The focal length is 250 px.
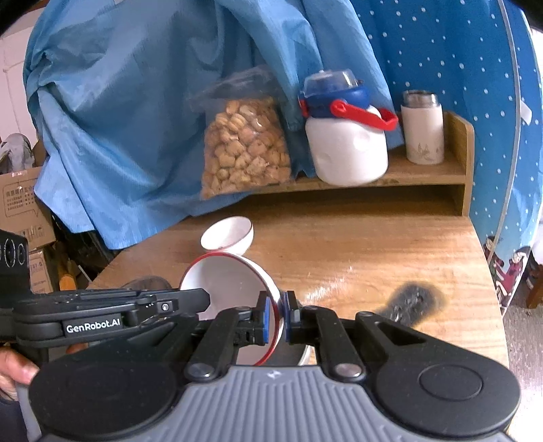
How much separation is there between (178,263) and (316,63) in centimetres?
39.8

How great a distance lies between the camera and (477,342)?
16.5cm

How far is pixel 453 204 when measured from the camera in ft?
1.100

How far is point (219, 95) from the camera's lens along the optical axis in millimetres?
374

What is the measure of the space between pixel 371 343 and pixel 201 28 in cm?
48.3

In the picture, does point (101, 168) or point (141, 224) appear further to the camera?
point (141, 224)

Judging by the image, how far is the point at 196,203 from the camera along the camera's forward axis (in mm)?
490

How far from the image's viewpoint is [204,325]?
0.280 feet

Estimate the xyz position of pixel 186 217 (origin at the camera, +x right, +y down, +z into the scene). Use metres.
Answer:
(-0.210, -0.048, 0.574)

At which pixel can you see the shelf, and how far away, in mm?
[424,173], 307 mm

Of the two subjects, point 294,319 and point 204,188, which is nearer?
point 294,319

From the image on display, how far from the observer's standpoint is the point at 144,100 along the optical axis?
383 mm

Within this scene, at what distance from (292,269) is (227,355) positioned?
0.272 meters

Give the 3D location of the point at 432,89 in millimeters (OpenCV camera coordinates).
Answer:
(257, -243, 300)

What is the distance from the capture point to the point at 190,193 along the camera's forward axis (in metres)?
0.505

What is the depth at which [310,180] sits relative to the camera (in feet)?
1.276

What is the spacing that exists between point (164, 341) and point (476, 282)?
11.93 inches

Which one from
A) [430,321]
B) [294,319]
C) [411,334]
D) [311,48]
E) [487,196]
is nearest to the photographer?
[411,334]
